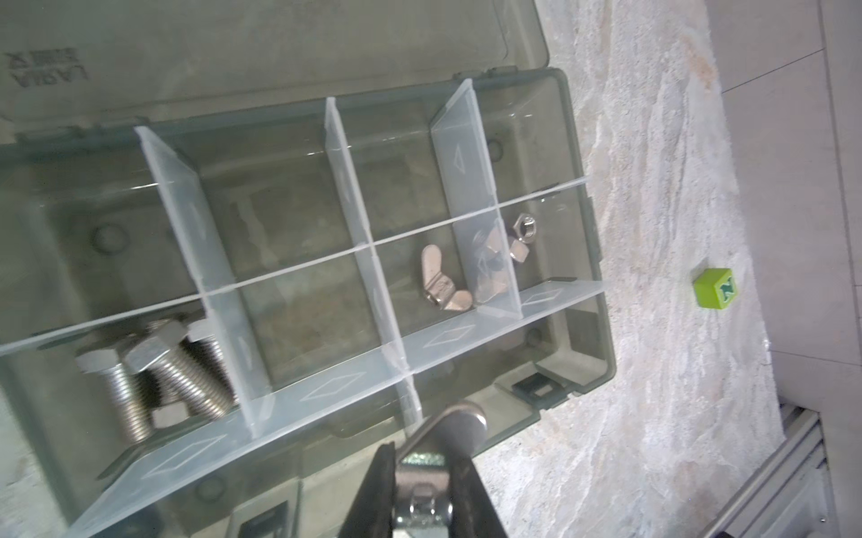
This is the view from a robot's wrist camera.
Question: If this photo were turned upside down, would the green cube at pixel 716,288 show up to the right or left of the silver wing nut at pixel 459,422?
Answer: left

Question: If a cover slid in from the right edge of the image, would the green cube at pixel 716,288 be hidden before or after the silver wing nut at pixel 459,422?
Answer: before

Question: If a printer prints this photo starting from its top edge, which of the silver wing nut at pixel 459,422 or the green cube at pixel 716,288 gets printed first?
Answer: the green cube

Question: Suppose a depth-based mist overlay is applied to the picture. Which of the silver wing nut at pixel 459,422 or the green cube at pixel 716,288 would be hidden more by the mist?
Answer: the green cube

